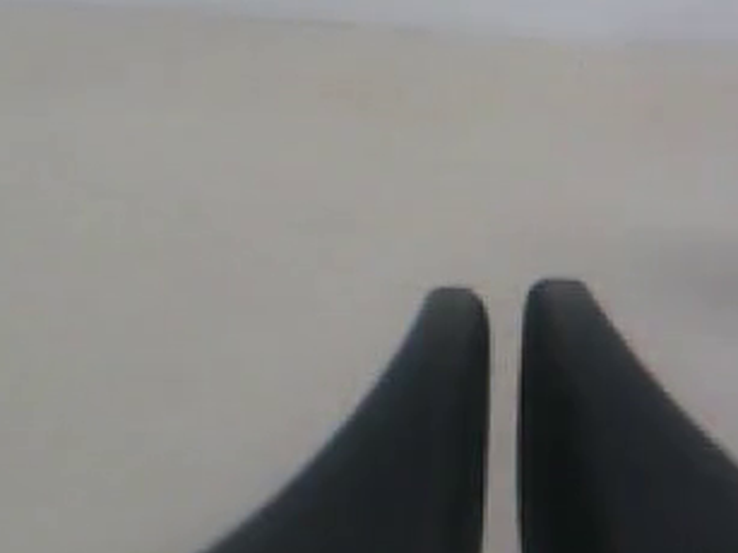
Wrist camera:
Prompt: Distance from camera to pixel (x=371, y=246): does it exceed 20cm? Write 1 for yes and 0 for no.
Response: 1

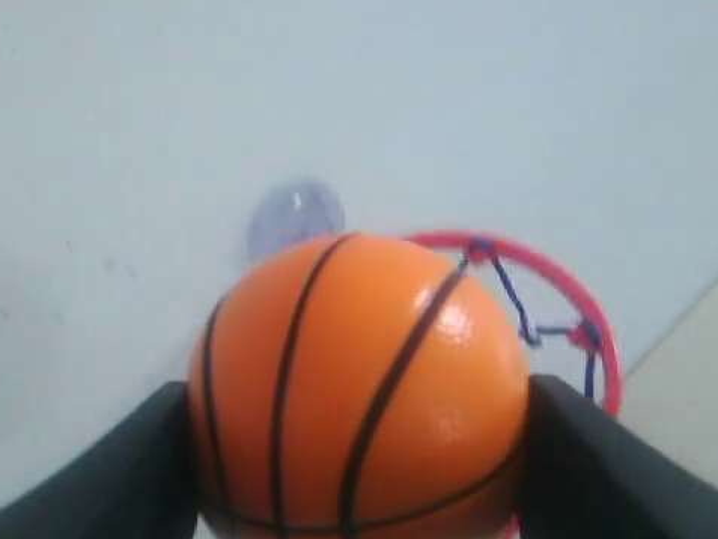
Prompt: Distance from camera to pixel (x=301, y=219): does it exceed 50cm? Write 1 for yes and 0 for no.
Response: 0

